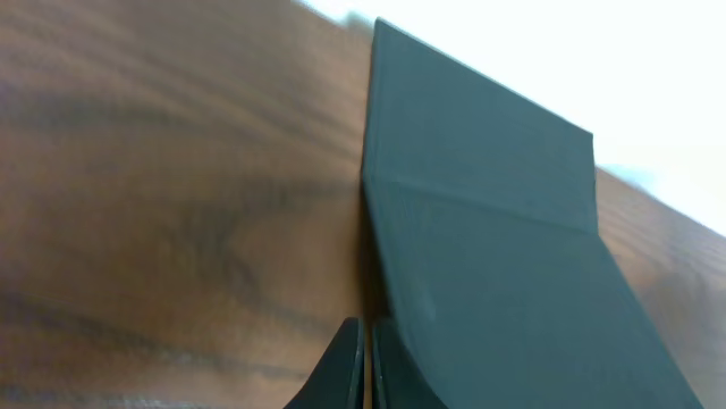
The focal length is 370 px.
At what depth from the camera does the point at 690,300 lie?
0.355 meters

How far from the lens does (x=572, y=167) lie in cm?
25.9

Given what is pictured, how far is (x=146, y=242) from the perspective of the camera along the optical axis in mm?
111

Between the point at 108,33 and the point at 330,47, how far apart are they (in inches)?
3.16

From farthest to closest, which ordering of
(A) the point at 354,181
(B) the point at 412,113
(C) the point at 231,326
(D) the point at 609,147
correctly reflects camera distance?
(D) the point at 609,147, (B) the point at 412,113, (A) the point at 354,181, (C) the point at 231,326

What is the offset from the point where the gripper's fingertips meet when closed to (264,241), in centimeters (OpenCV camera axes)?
(-3.5, -2.1, 3.6)

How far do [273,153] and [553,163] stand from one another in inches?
7.65

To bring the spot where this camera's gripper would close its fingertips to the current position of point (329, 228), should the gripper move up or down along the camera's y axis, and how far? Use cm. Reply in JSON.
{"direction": "up", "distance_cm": 2.4}

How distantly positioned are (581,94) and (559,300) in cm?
13.9

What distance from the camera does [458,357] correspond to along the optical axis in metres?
0.163

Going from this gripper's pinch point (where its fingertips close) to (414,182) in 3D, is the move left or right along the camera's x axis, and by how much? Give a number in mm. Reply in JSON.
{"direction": "right", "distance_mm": 24}

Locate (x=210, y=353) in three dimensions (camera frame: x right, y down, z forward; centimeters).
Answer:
(-5.0, 4.7, 11.7)

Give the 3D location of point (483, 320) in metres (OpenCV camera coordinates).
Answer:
(0.057, 0.056, 0.178)

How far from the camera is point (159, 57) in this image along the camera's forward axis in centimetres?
12.0

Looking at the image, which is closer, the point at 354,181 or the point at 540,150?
the point at 354,181

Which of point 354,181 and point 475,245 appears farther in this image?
point 475,245

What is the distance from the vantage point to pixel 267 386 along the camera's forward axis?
0.126 metres

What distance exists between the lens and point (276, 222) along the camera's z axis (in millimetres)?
135

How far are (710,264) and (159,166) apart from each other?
53.3 cm

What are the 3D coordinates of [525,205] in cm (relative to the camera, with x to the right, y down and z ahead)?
(9.7, 0.0, 22.3)

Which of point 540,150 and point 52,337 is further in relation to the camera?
point 540,150

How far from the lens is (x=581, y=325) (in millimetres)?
211

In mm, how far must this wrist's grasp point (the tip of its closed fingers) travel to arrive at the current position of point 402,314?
64

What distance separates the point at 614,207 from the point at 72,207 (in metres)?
0.337

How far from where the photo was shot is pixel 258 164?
0.439ft

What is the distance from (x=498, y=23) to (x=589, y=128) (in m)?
0.125

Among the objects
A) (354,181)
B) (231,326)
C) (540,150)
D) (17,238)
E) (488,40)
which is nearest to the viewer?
(17,238)
